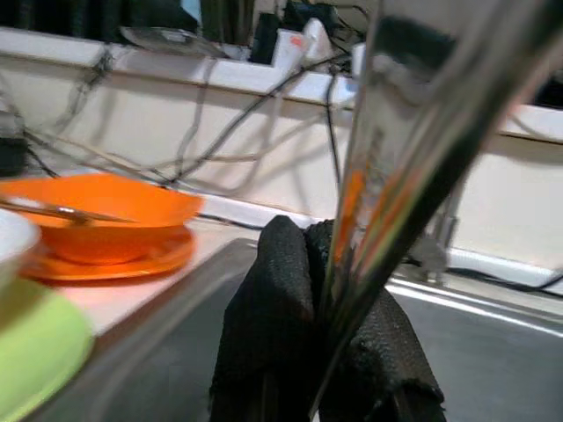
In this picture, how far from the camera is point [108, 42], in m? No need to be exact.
It's 0.62 m away.
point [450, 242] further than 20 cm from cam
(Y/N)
Y.
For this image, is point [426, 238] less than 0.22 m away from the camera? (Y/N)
N.
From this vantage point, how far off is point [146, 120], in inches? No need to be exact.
Depth: 23 in.
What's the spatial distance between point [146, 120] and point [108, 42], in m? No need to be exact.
Roughly 0.17 m.
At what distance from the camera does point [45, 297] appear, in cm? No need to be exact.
About 26 cm from the camera.
